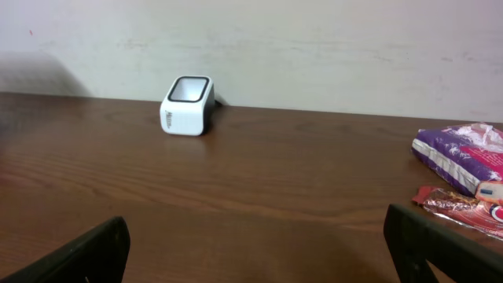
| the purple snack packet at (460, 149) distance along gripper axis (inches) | 9.9 |
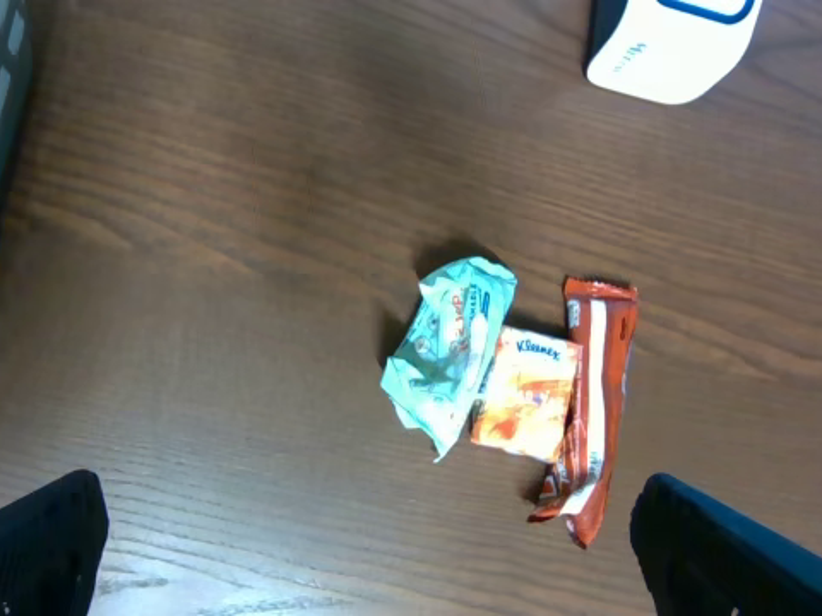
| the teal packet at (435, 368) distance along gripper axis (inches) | 7.8 |
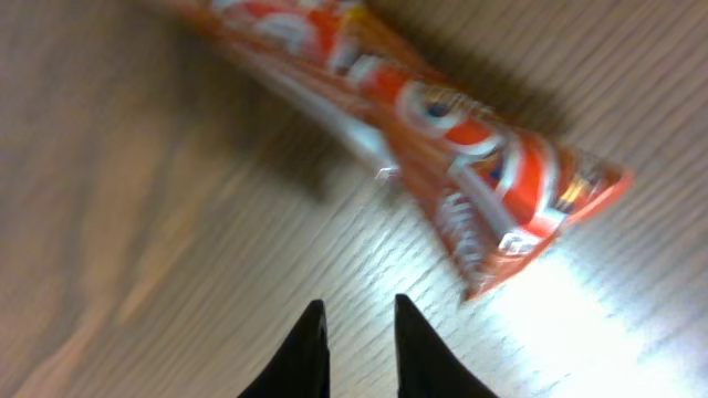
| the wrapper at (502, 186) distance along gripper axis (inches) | 0.3 |
